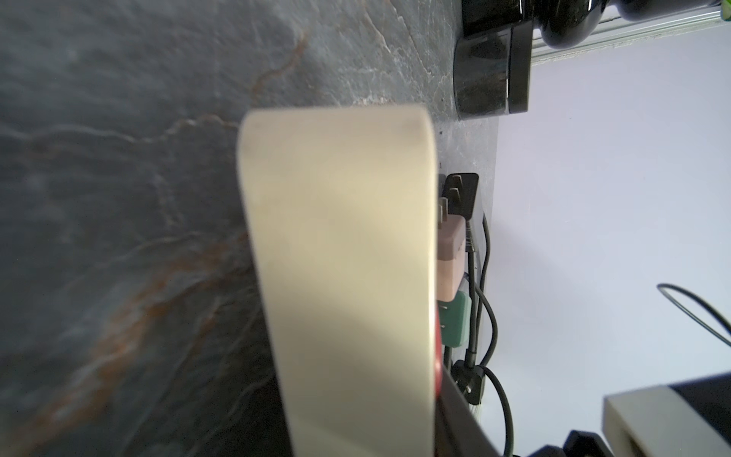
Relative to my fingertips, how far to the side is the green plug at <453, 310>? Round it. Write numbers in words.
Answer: Six centimetres right.
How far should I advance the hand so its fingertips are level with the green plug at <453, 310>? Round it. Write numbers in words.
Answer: Eight centimetres.
